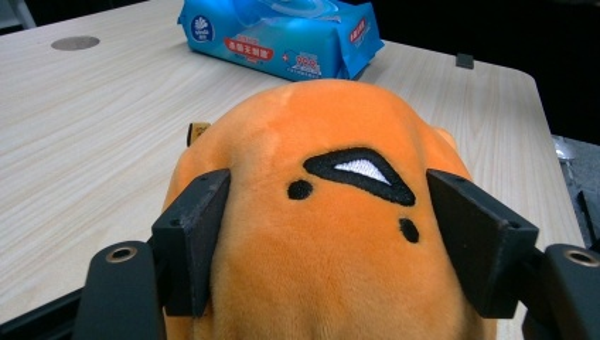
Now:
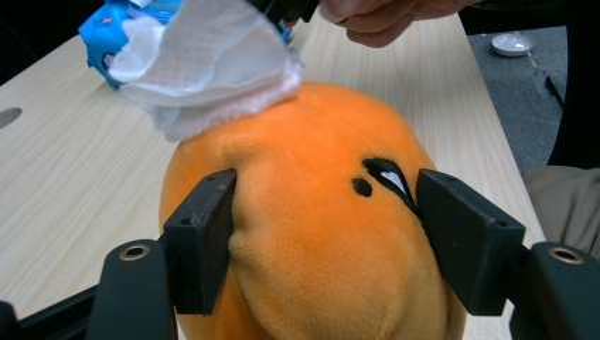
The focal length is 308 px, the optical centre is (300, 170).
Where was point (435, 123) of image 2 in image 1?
[504, 186]
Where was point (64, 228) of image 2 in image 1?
[110, 157]
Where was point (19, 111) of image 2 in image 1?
[96, 41]
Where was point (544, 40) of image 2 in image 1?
[586, 155]
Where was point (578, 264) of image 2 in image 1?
on the gripper
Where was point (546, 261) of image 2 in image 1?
on the gripper
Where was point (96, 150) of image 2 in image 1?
[160, 98]
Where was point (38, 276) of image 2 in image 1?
[73, 193]
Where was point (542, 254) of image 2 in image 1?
on the gripper
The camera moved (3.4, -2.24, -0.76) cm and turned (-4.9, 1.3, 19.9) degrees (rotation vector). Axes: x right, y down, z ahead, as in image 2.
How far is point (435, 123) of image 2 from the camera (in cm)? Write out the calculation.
In image 1: (504, 186)
Lens distortion: small
With the camera's turn undone = (504, 186) rotated by (4.9, -1.3, -19.9) degrees = (485, 91)
Shift in x = 485 − 435 = 50 px
Pixels from centre = 485 − 300 = 185 px
Depth = (focal length × move right − pixels from centre × move ahead) ÷ shift = (308 × 3.4 − 185 × (-0.76)) ÷ 50 = (1047.2 − (-140.6)) ÷ 50 = 1187.8 ÷ 50 = 23.8 cm
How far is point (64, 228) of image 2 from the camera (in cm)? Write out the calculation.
In image 1: (110, 157)
Lens distortion: small
With the camera's turn undone = (110, 157) rotated by (4.9, -1.3, -19.9) degrees = (103, 198)
Shift in x = 103 − 64 = 39 px
Pixels from centre = 103 − 300 = -197 px
Depth = (focal length × move right − pixels from centre × move ahead) ÷ shift = (308 × 3.4 − (-197) × (-0.76)) ÷ 39 = (1047.2 − 149.72) ÷ 39 = 897.48 ÷ 39 = 23.0 cm
